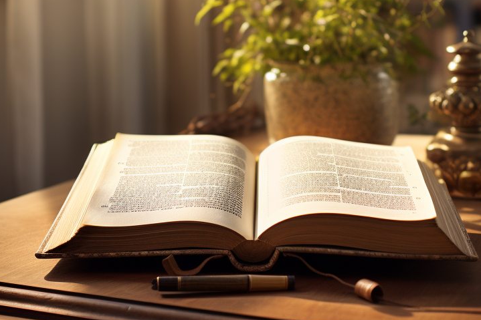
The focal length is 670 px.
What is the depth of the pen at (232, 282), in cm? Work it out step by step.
Edges: (151, 282), (294, 282)
Physical span parallel to the image plane ≈ 12.9 cm
Span in pixels = 294 - 151 = 143 px
Distance from the camera = focal length · physical span / span in pixels = 670 · 12.9 / 143 = 60.4 cm
